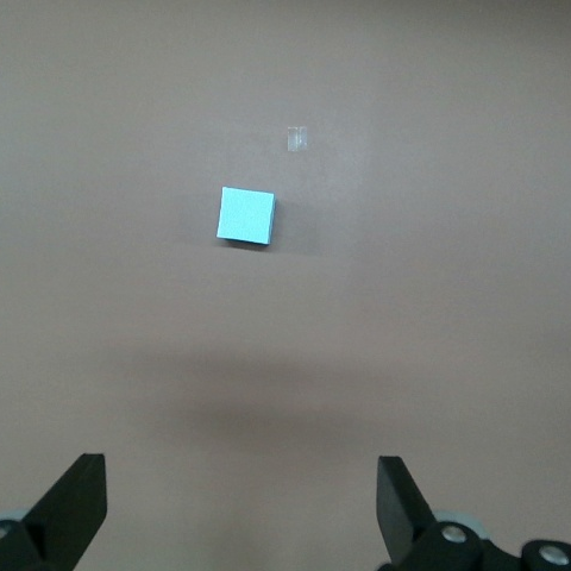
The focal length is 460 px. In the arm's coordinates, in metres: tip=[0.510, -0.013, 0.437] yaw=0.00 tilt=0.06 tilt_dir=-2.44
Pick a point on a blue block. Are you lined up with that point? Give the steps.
Blue block: at (246, 217)
Where the gripper would land: (279, 295)
Gap right in the picture: about -0.037 m
Gap up in the picture: about 0.102 m
Picture right, in the arm's axes = (cos(yaw), sin(yaw)) = (cos(0.00), sin(0.00)) = (1.000, 0.000)
Picture up, in the arm's axes = (-sin(yaw), cos(yaw)) = (0.000, 1.000)
Move = gap right * picture right + gap up * picture up = -0.037 * (1.000, 0.000) + 0.102 * (0.000, 1.000) = (-0.037, 0.102) m
New position = tip + move = (0.510, -0.013) + (-0.037, 0.102) = (0.473, 0.089) m
Distance to move = sqrt((-0.037)^2 + 0.102^2) = 0.109 m
Lined up (within 0.02 m)? 0.109 >= 0.02, so no
